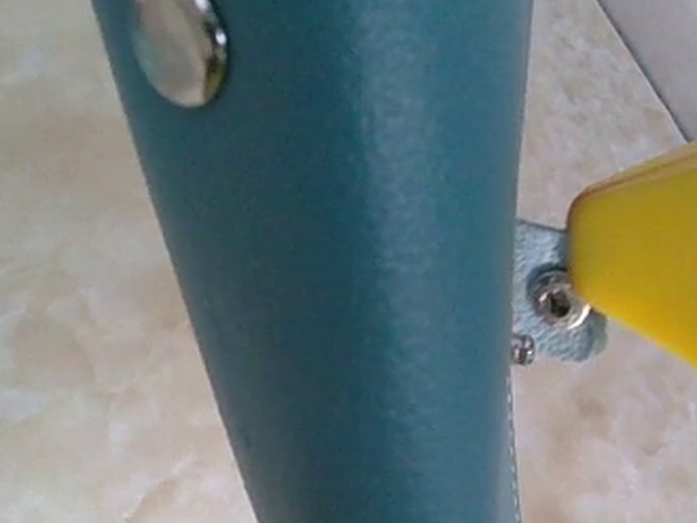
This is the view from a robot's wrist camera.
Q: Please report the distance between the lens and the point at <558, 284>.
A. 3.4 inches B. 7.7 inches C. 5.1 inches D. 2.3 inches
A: C
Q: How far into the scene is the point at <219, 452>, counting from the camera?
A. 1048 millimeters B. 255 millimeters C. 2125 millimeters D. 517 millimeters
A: B
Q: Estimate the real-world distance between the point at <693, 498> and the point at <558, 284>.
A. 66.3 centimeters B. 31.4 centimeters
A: B
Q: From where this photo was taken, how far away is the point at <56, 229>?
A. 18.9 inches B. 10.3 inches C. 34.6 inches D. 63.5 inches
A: B
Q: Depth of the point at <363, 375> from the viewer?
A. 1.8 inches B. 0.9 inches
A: A
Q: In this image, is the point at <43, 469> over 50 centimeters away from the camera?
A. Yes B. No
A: B
